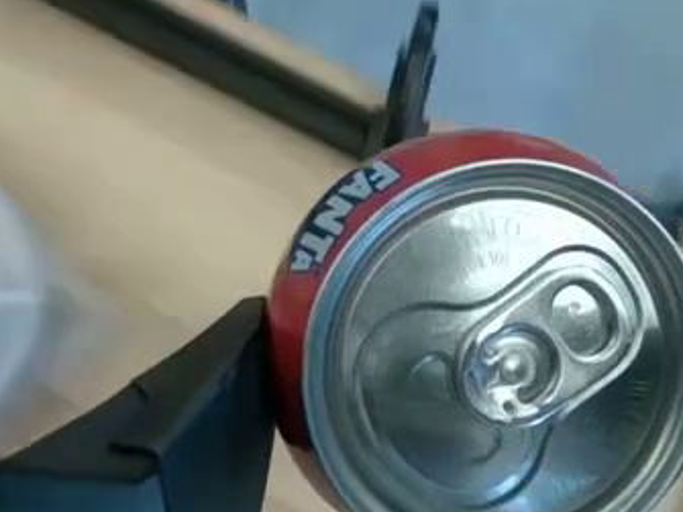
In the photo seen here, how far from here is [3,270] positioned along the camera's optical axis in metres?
0.293

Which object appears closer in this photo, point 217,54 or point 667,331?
point 667,331

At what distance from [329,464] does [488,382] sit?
22 millimetres

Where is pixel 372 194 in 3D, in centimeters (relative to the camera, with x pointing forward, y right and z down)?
(8.8, 0.4, -0.8)

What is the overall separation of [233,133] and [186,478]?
246mm

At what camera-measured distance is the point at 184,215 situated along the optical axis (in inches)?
11.73

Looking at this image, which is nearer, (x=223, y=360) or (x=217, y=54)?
(x=223, y=360)

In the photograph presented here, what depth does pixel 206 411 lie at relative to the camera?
7.5 centimetres

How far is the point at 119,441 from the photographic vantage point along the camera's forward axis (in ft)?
0.216

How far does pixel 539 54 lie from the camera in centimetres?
115.3

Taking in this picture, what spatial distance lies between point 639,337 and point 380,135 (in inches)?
8.45

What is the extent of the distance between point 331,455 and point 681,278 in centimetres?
5.2

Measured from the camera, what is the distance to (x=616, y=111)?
114.8 cm

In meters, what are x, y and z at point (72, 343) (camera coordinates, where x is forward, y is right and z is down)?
(0.291, -0.110, 0.036)

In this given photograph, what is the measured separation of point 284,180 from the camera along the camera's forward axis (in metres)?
0.301

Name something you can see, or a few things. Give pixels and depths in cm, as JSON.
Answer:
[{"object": "red Fanta can", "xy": [484, 339], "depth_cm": 8.5}]

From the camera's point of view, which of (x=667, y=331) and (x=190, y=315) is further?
(x=190, y=315)

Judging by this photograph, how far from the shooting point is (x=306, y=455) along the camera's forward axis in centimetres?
9.0
